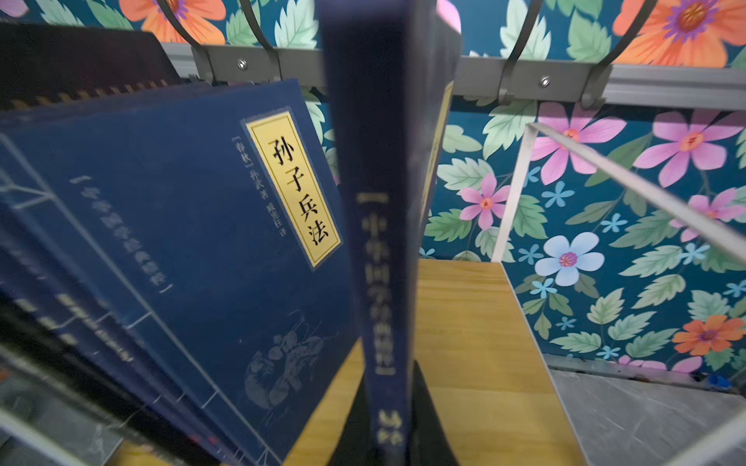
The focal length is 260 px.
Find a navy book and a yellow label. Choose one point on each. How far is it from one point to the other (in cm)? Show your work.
Navy book: at (177, 198), depth: about 11.1 cm
Yellow label: at (273, 131), depth: about 14.9 cm
Offset in the image plane: about 4.6 cm
Depth offset = 14.9 - 11.1 = 3.8 cm
Distance = sqrt(offset in the image plane^2 + depth offset^2) = sqrt(4.6^2 + 3.8^2) = 6.0 cm
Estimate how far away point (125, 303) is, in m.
0.10
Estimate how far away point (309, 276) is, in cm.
17.4
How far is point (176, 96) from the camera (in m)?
0.12
